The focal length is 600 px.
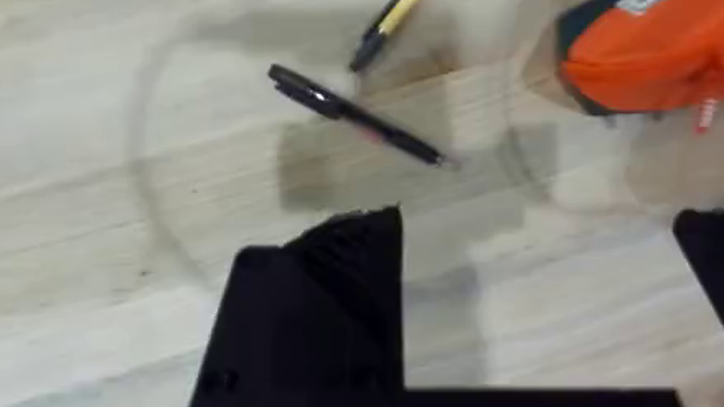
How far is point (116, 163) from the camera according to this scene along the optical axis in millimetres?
410

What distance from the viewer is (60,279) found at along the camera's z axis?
42.1 cm

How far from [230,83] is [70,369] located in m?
0.23

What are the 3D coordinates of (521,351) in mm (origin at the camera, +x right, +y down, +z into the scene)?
(122, 113, 454)

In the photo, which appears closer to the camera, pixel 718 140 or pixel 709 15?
pixel 709 15

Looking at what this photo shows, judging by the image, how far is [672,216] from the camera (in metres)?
0.44

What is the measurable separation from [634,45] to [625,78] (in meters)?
0.02

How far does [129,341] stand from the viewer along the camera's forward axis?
0.43 m

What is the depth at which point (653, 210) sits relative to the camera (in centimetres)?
44.1

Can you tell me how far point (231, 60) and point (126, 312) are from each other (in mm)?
187

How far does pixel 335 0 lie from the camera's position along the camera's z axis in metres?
0.40

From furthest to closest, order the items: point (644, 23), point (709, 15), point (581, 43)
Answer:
1. point (581, 43)
2. point (644, 23)
3. point (709, 15)

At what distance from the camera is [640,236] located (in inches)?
17.47

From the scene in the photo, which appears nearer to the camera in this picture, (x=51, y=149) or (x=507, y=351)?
(x=51, y=149)

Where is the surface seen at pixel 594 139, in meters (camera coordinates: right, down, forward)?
(0.171, -0.047, 0.428)

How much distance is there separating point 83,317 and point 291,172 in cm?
17.1

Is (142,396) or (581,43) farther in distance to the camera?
(142,396)

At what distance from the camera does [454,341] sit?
448 millimetres

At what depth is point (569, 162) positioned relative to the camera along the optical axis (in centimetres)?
43.0

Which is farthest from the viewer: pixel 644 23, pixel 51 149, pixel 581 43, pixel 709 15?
pixel 51 149

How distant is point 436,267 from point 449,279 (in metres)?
0.01

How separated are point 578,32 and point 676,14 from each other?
2.78 inches

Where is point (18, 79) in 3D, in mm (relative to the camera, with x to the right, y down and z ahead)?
(-218, -79, 398)
